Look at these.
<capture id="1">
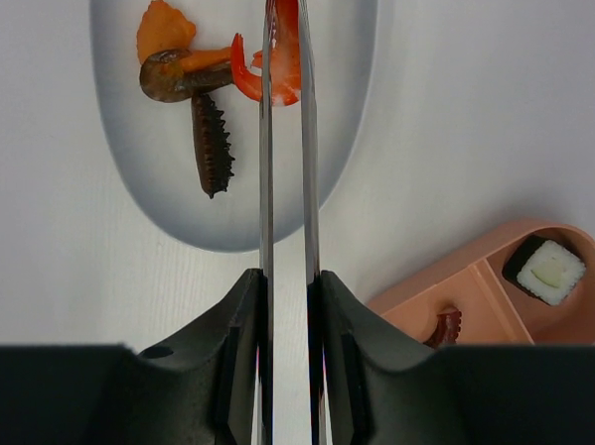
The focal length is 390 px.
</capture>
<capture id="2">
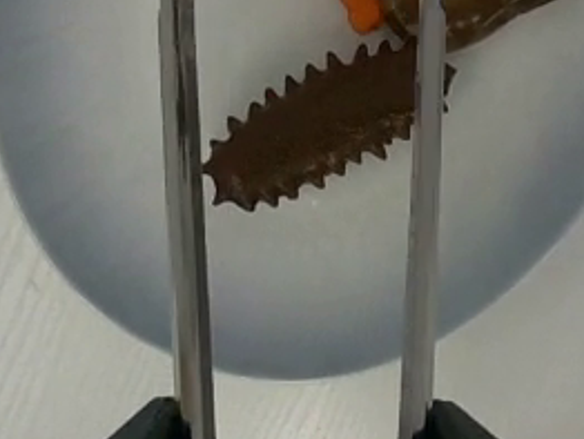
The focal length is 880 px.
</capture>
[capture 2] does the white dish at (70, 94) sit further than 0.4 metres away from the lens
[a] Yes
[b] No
[b]
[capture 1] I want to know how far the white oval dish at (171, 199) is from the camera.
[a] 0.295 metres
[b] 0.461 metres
[a]
